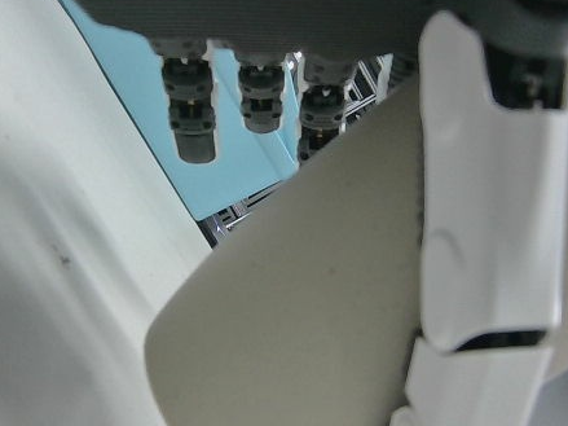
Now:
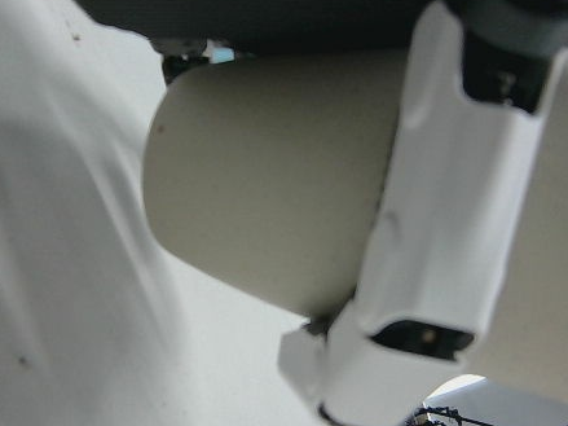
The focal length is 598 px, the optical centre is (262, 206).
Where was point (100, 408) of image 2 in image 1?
out of view
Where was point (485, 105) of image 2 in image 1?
moved
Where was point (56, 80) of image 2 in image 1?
[57, 330]
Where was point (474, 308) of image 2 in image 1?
moved
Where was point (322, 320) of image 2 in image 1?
on the gripper
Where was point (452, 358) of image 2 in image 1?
on the gripper
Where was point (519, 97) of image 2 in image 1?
on the gripper
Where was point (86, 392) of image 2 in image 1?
out of view
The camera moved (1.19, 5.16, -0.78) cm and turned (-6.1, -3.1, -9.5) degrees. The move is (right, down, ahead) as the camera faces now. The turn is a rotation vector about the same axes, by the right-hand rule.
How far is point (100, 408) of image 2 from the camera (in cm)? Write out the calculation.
Same point in image 1: out of view, so can't triangulate
Depth by eye: about 15.6 cm
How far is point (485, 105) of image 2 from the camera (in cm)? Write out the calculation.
Same point in image 1: it moved, so can't triangulate
Depth by eye: about 7.6 cm
